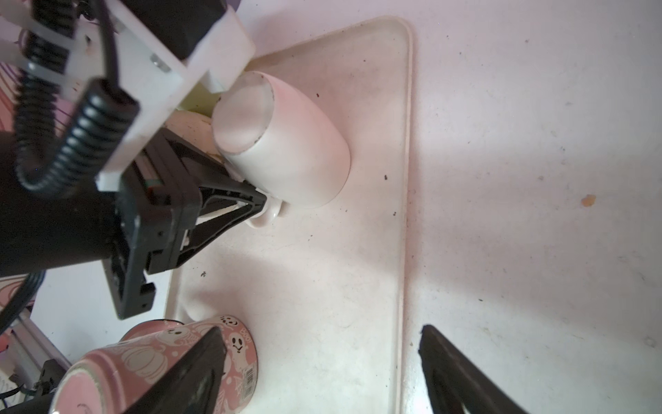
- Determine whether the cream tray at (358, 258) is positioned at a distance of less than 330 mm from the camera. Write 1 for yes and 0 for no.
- 1
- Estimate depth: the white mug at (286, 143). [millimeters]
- 150 mm
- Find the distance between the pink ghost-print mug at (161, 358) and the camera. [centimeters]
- 15.7 cm
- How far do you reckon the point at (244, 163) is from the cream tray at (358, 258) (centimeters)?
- 11.8 cm
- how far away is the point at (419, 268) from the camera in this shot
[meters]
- 0.185 m
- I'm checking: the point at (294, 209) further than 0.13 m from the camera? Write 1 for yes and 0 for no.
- 1
